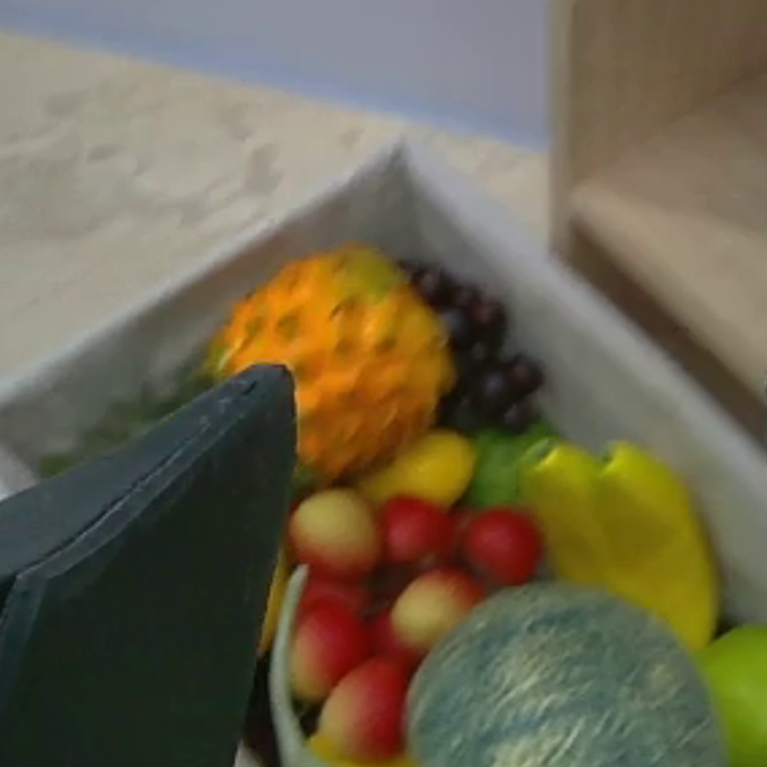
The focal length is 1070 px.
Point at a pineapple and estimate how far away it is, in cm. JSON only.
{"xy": [363, 347], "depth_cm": 44.8}
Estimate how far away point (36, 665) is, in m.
0.074
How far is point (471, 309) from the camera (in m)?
0.540
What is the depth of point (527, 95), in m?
0.743
